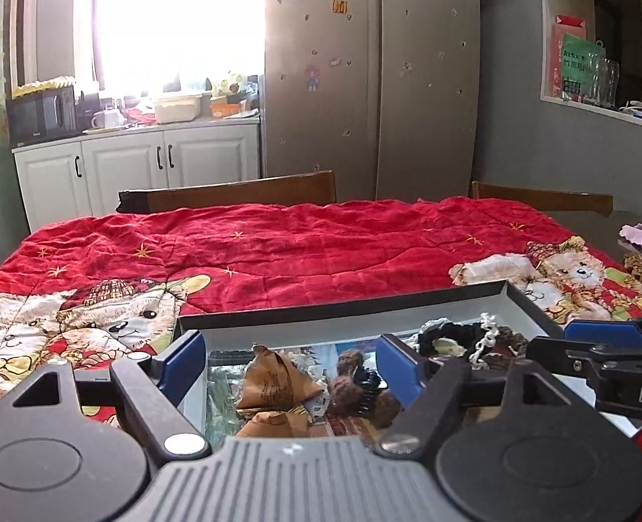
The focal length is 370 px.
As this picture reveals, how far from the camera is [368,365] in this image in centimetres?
28.8

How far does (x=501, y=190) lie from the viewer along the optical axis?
31.39 inches

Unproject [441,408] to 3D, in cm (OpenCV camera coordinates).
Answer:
(2.7, 3.2, 7.4)

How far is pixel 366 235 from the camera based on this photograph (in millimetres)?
523

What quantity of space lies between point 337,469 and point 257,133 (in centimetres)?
173.9

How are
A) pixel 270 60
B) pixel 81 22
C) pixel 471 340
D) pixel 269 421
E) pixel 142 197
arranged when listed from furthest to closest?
1. pixel 81 22
2. pixel 270 60
3. pixel 142 197
4. pixel 471 340
5. pixel 269 421

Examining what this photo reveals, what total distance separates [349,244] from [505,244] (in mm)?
238

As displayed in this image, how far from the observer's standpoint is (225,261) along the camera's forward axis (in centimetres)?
44.7

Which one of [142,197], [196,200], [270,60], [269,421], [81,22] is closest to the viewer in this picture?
[269,421]

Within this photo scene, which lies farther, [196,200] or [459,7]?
[459,7]

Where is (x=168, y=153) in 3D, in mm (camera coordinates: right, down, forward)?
(-720, -509, 1603)

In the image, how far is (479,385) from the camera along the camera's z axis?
3.48 inches

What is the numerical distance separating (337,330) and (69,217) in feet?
6.204

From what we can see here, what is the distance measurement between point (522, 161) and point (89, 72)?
231.4 cm

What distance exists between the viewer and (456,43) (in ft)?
4.191

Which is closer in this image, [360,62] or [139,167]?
[360,62]

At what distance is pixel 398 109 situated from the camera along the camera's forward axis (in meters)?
1.365

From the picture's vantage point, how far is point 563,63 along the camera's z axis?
0.945 meters

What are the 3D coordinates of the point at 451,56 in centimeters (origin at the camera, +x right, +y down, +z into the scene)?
(55.7, -83.6, 129.7)

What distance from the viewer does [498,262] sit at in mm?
446

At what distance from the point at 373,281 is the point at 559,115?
1.156 m

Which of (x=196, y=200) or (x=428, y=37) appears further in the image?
(x=428, y=37)

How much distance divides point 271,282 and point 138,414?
339mm
